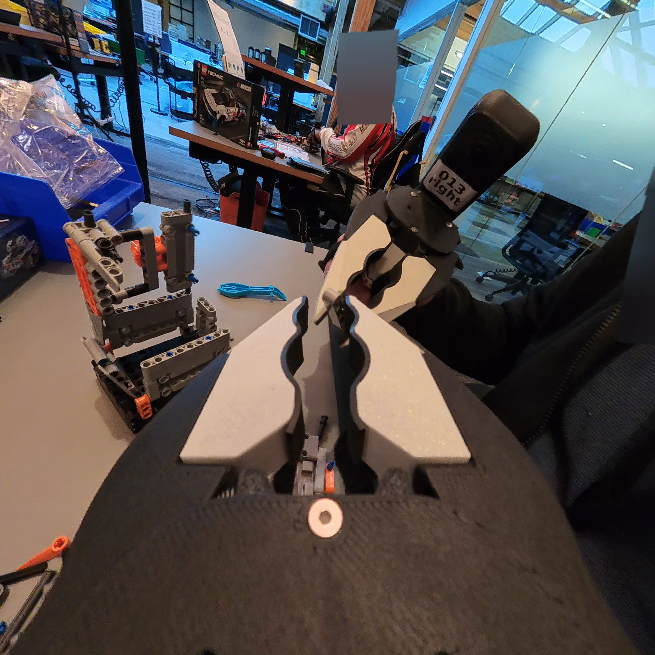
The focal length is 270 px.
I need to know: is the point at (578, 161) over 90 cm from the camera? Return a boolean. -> true
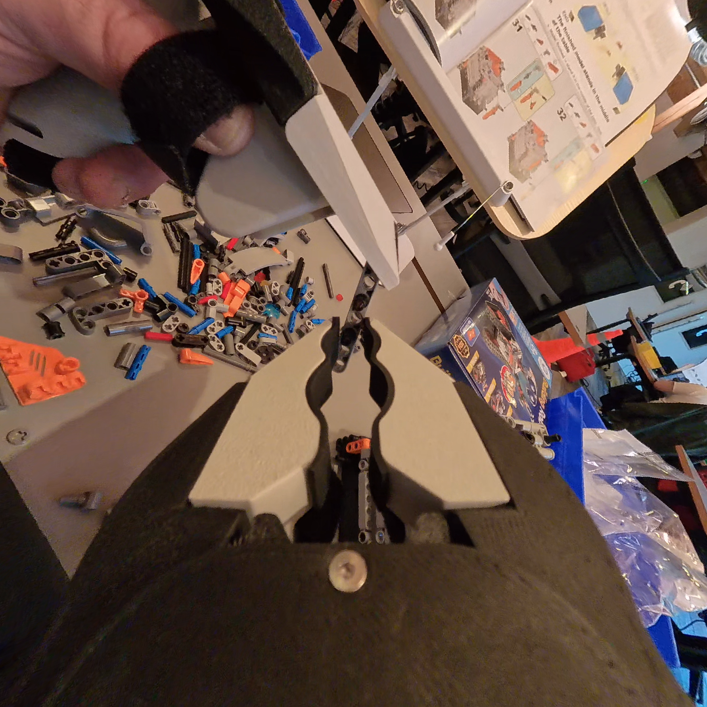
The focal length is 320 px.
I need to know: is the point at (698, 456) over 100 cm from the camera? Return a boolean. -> true
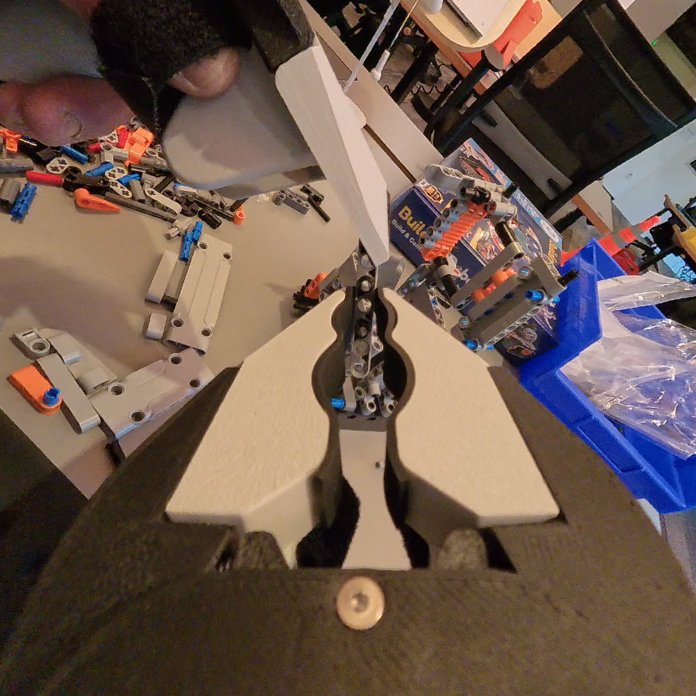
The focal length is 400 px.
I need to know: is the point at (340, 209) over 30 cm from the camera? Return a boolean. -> true
